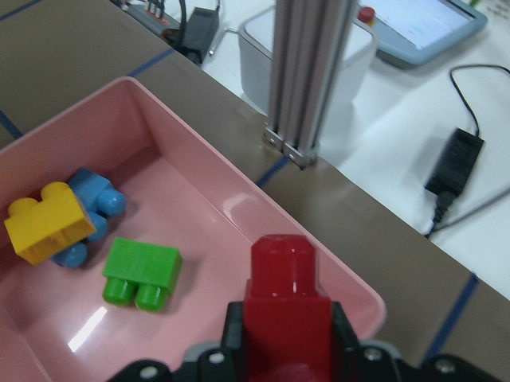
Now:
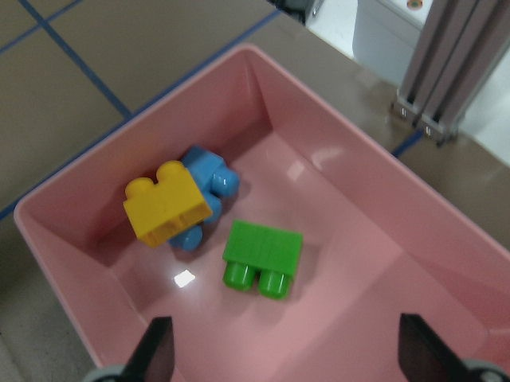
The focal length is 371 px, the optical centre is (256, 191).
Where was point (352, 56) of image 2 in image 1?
[241, 91]
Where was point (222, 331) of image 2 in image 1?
[103, 343]
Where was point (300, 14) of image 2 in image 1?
[197, 53]
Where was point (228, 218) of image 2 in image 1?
[113, 236]
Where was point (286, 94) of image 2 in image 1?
[163, 123]
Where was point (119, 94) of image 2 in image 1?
[11, 120]
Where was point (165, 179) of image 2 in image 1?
[48, 197]
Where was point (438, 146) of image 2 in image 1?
[301, 169]
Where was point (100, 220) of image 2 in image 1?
out of view
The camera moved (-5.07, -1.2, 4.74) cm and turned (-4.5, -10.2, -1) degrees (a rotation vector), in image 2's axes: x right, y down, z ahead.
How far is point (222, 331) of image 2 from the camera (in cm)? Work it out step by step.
In image 1: (103, 343)
Lens distortion: small
With the camera's turn undone = (103, 343) rotated by (4.5, 10.2, 1) degrees = (177, 301)
Disparity in x = 177 − 222 = -45 px
Pixels from centre = 177 − 256 = -79 px
Depth = (focal length × move right − pixels from centre × move ahead) ÷ disparity = (371 × (-5.07) − (-79) × 4.74) ÷ (-45) = (-1880.97 − (-374.46)) ÷ (-45) = -1506.51 ÷ (-45) = 33.5 cm
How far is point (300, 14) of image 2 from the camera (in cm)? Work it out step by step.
In image 1: (197, 53)
Lens distortion: small
With the camera's turn undone = (197, 53) rotated by (4.5, 10.2, 1) degrees = (265, 20)
Disparity in x = 265 − 300 = -35 px
Pixels from centre = 265 − 256 = 9 px
Depth = (focal length × move right − pixels from centre × move ahead) ÷ disparity = (371 × (-5.07) − 9 × 4.74) ÷ (-35) = (-1880.97 − 42.66) ÷ (-35) = -1923.63 ÷ (-35) = 55.0 cm
